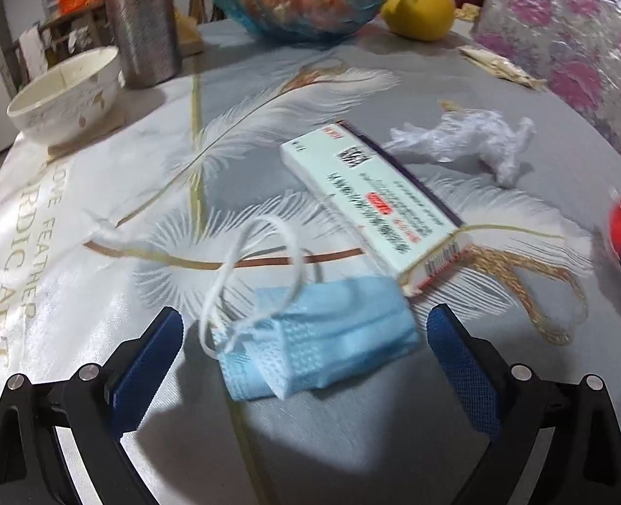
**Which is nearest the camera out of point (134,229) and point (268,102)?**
point (134,229)

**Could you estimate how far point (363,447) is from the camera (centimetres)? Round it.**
10

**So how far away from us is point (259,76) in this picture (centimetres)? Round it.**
26

